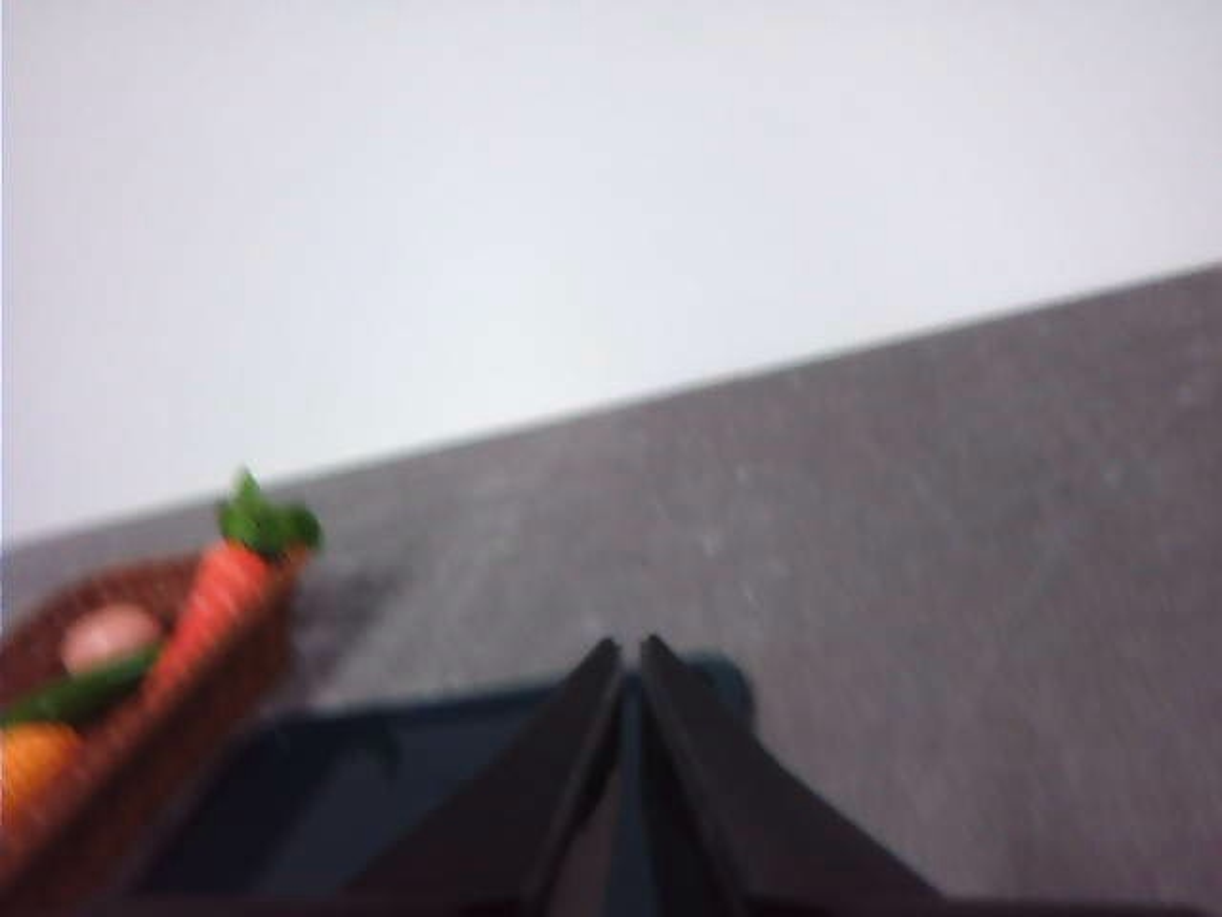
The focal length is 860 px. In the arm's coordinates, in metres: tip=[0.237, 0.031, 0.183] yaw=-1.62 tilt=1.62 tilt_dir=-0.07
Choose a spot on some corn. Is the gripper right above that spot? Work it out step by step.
Corn: pixel (31, 755)
Spot straight below the gripper: below the picture
Offset right in the picture ≈ -0.346 m
Offset up in the picture ≈ 0.251 m
Picture right, in the arm's axes = (cos(yaw), sin(yaw)) = (cos(-1.62), sin(-1.62)) = (-0.049, -0.999)
Picture up, in the arm's axes = (-sin(yaw), cos(yaw)) = (0.999, -0.049)
Move = offset right * picture right + offset up * picture up = -0.346 * (-0.049, -0.999) + 0.251 * (0.999, -0.049) = (0.268, 0.333) m
New position = tip + move = (0.237, 0.031) + (0.268, 0.333) = (0.505, 0.364) m
Distance to move = sqrt(0.268^2 + 0.333^2) = 0.427 m
Lined up (within 0.02 m)? 0.427 >= 0.02, so no
